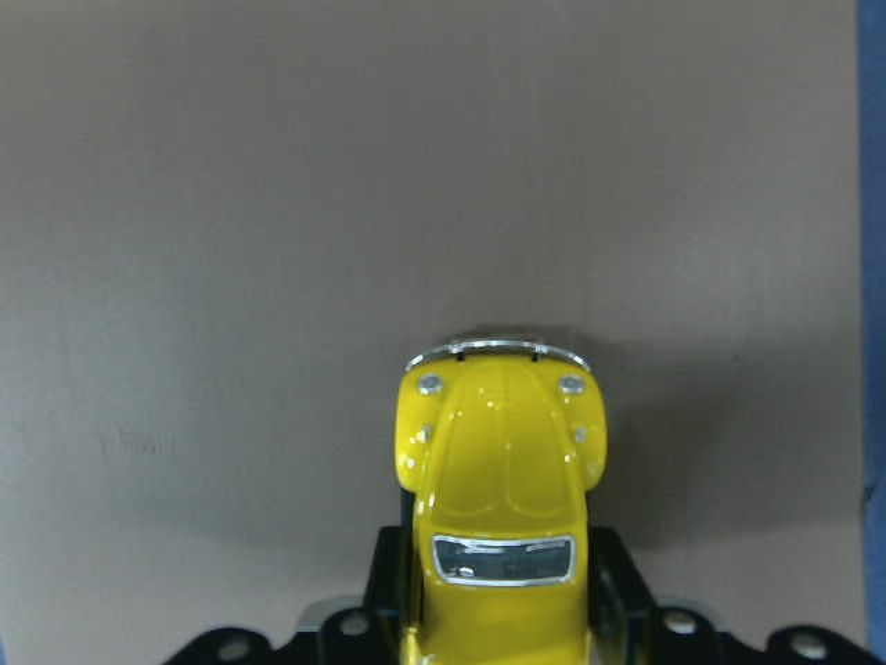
<question>Q: Based on the wrist camera image, which vertical direction must the end effector shift to point directly at the car near column 500, row 430?</question>
<answer>up</answer>
